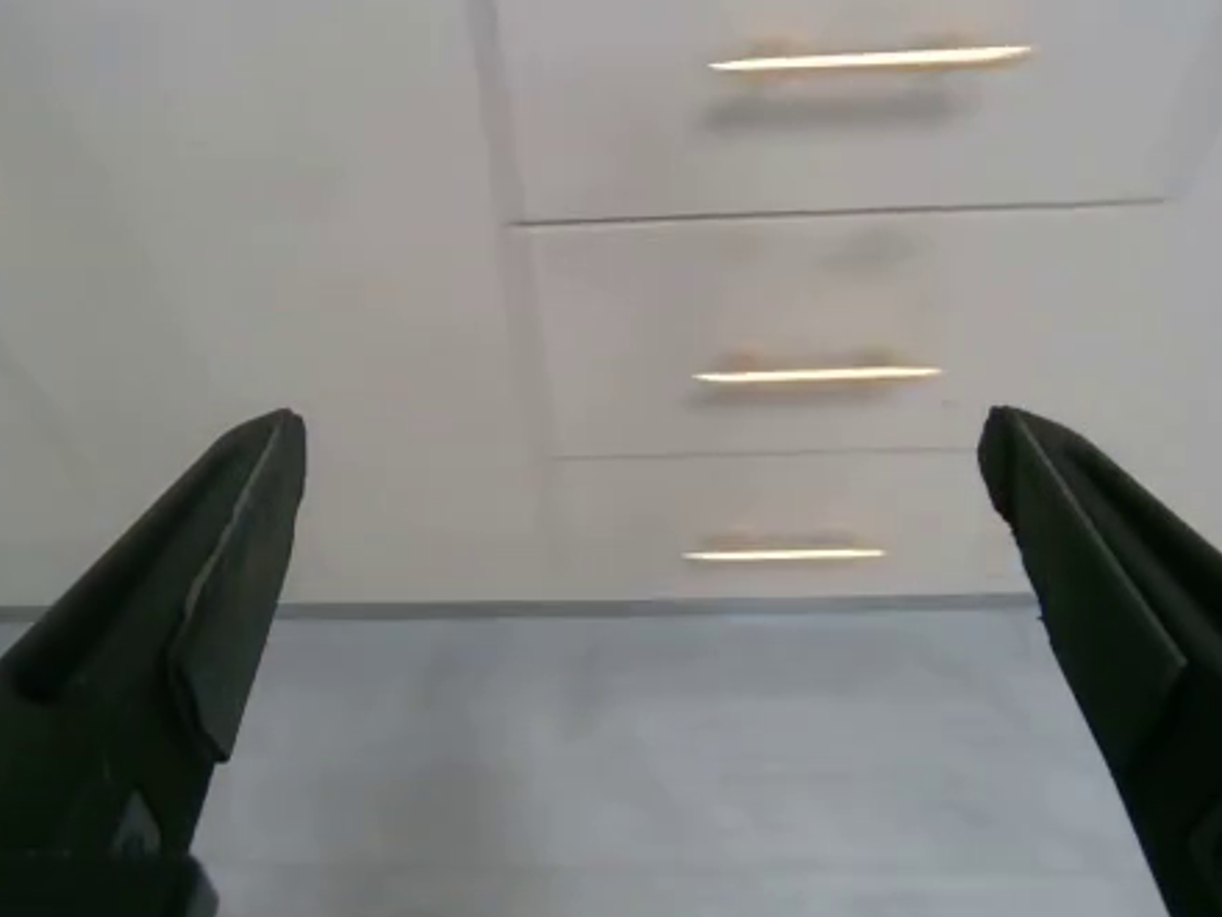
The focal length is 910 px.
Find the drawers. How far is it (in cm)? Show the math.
Location: (865, 148)
Endpoints: (506, 87), (1212, 87)
Size in the image = 1212 - 506 = 706 px
Physical size ≈ 41.2 cm
Depth = focal length × physical size / size in the image = 910 × 41.2 / 706 = 53.1 cm
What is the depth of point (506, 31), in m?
0.493
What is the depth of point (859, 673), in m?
0.961
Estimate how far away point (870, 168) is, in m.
0.564
